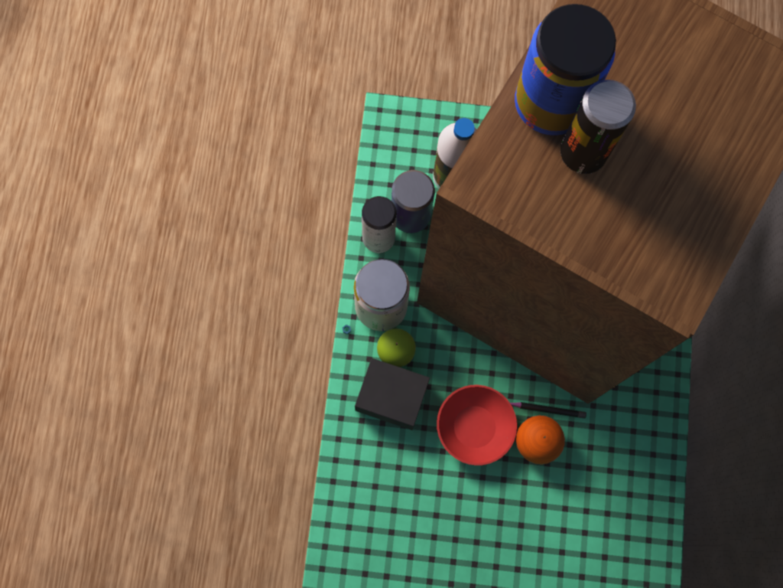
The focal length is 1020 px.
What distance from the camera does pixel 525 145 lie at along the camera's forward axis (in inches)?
44.95

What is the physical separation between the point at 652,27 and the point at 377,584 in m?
0.88

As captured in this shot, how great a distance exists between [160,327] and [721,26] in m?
1.51

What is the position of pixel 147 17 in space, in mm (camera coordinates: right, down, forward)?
(-600, -677, 2510)

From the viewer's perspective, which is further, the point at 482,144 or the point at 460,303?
the point at 460,303

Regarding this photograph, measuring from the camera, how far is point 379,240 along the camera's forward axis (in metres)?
1.58

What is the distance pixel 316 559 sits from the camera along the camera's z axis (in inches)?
60.50

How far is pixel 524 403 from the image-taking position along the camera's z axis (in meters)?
1.59

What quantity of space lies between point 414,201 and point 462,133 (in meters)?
0.13

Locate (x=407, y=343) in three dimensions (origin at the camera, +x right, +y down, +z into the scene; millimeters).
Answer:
(25, 76, 1566)

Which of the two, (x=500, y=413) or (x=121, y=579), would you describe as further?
(x=121, y=579)

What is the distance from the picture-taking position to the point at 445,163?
1.56m

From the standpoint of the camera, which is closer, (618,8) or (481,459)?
(618,8)

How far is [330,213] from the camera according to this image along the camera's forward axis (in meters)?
2.40

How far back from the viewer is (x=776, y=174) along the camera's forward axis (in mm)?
1139

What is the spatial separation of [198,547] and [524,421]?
947 millimetres

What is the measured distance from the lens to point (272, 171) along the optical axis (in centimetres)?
242.0

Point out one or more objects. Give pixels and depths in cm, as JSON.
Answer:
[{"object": "box", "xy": [391, 393], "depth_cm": 154.1}]
